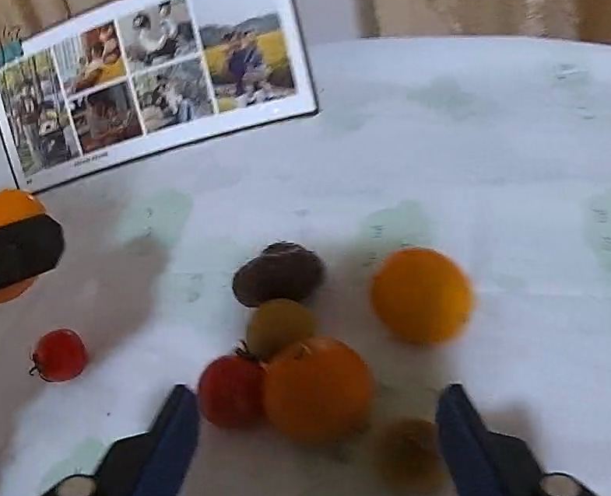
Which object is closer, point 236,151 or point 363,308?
point 363,308

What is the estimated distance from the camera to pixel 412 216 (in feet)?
0.83

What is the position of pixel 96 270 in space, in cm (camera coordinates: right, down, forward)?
(-13.0, 1.3, 27.9)

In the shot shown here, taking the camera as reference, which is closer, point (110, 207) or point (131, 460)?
point (131, 460)

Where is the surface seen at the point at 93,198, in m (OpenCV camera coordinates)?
(-0.171, -0.041, 0.360)

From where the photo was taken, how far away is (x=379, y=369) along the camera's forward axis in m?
0.18

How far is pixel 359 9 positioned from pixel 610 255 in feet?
2.00

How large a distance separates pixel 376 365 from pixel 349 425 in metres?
0.04

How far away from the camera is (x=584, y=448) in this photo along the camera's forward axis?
0.14 m

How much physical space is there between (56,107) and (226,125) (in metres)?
0.16

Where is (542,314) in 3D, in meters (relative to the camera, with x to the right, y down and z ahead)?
(0.100, 0.027, 0.184)

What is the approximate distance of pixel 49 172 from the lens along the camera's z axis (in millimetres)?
394

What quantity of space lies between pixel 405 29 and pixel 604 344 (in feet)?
1.87

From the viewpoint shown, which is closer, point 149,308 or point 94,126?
point 149,308

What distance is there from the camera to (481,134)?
303 mm

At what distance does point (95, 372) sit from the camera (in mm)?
214

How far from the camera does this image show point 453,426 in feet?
0.33

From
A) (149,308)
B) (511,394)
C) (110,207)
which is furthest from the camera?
(110,207)

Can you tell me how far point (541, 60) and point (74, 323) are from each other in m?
0.42

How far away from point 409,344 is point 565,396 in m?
0.07

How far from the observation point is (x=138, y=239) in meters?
0.29

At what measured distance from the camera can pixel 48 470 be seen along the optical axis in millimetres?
172

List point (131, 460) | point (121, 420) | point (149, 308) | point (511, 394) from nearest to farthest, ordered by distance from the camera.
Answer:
point (131, 460)
point (511, 394)
point (121, 420)
point (149, 308)
